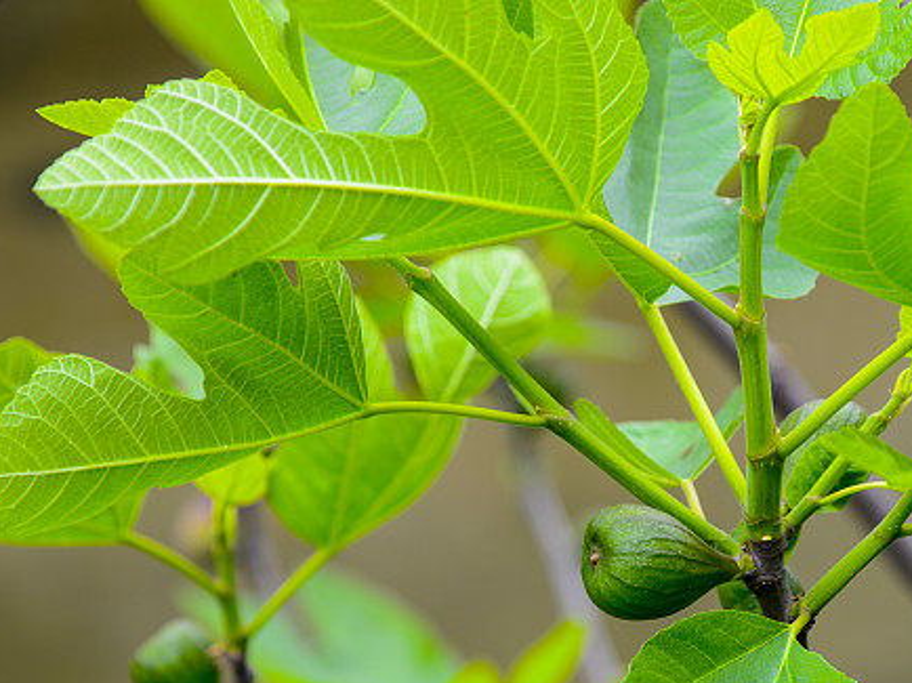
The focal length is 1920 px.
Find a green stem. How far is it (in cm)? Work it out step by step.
Location: (757, 345)
Edges: (753, 127), (761, 539)
Apparent size = √((761 − 753)² + (539 − 127)²) = 412 px
Real size ≈ 9.8 cm
Depth = focal length × real size / apparent size = 1920 × 9.8 / 412 = 45.7 cm
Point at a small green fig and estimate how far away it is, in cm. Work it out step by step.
Location: (648, 564)
Edges: (585, 553), (732, 576)
Apparent size = √((732 − 585)² + (576 − 553)²) = 149 px
Real size ≈ 3.6 cm
Depth = focal length × real size / apparent size = 1920 × 3.6 / 149 = 46.4 cm
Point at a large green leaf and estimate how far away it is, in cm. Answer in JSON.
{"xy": [171, 433], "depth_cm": 45.6}
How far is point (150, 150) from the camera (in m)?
0.392
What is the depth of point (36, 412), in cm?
44.1
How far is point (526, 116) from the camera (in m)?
0.419
